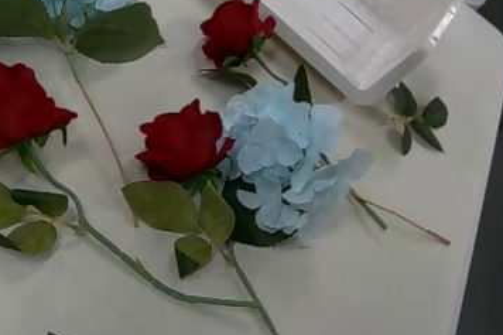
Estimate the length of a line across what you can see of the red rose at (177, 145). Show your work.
True size ≈ 8.2 cm
Endpoints: (141, 161), (221, 126)
Size in the image = sqrt((221 - 141)^2 + (161 - 126)^2) = 87 px
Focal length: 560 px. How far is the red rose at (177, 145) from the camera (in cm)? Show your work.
Distance from the camera = focal length * true size / size in the image = 560 * 8.2 / 87 = 52.8 cm
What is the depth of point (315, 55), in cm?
67.7
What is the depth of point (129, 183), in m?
0.508
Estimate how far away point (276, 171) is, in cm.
50.9
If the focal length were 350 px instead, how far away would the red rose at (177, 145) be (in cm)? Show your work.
Distance from the camera = focal length * true size / size in the image = 350 * 8.2 / 87 = 33.0 cm
